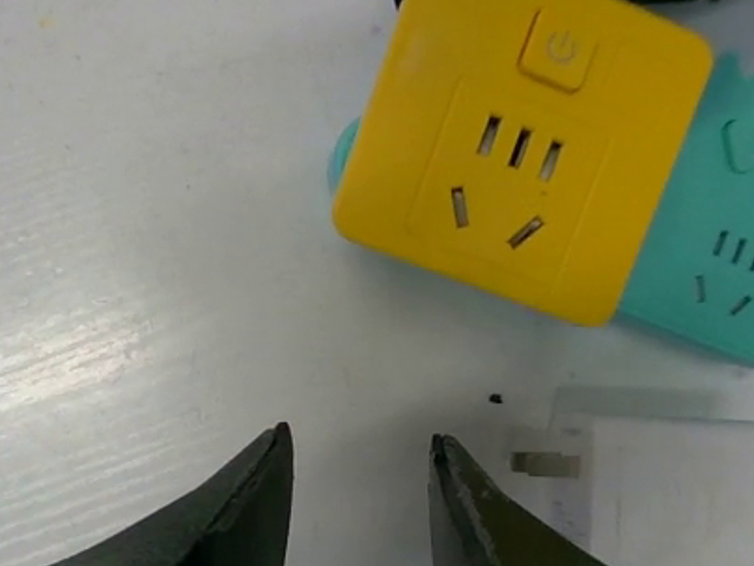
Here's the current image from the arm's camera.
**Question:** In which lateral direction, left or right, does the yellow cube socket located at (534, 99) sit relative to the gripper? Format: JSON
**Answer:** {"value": "right"}

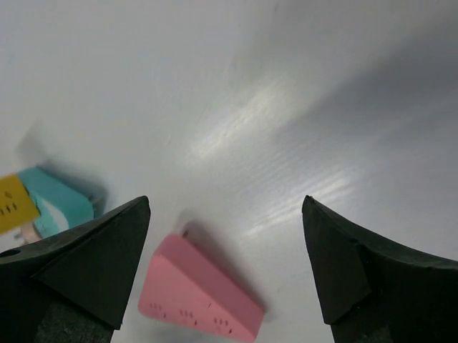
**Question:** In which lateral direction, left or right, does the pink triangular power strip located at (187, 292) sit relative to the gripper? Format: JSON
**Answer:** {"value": "left"}

